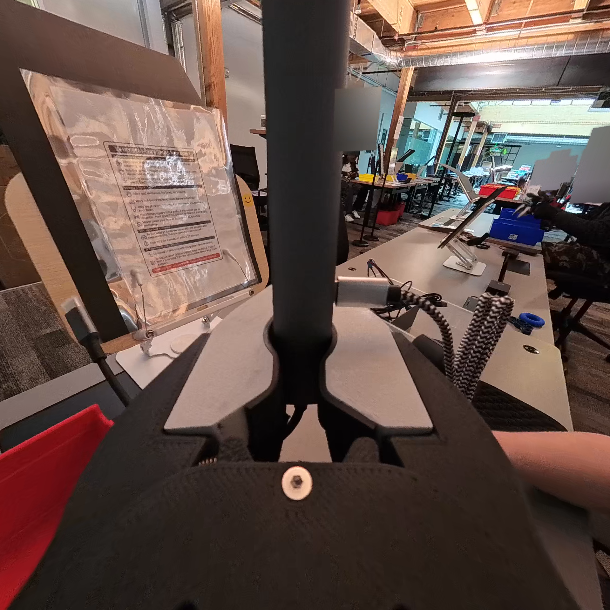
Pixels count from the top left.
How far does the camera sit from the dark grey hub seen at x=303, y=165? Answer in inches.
about 2.7 in
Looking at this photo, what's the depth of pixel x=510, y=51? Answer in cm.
about 411.1 cm
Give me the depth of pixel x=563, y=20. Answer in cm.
about 373.8 cm
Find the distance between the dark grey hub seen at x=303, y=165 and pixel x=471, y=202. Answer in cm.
about 247.5 cm
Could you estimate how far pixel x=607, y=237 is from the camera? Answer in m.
about 1.404 m
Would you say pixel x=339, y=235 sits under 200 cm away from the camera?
yes
